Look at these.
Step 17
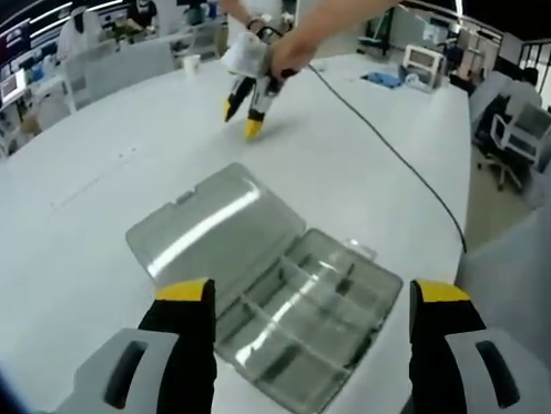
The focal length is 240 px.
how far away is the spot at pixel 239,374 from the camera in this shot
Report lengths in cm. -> 18.5
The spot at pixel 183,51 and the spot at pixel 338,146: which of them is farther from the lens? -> spot at pixel 183,51
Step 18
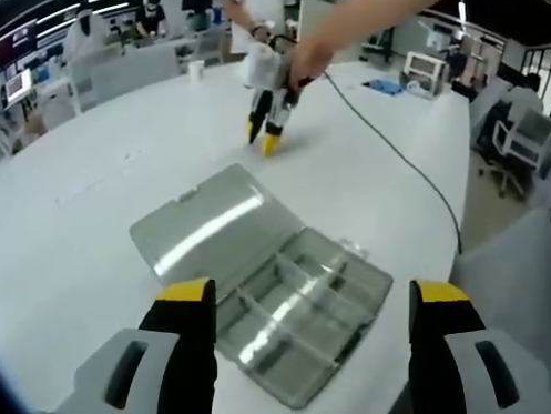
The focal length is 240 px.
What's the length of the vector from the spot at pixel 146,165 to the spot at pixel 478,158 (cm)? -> 298.9
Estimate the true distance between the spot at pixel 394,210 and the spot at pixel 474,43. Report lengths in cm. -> 550.4
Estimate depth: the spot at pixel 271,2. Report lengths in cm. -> 99.3
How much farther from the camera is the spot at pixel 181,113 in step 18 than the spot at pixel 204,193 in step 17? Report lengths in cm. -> 34.2
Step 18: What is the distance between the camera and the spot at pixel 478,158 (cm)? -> 190.8
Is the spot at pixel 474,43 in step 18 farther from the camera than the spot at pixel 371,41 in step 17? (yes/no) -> Yes
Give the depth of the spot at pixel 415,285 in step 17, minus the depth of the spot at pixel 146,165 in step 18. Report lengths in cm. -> -32.8
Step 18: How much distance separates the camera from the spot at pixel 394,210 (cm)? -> 34.9
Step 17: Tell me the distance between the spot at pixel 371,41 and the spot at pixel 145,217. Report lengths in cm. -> 202.5
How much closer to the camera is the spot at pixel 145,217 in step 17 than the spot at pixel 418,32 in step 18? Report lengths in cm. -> 332.4
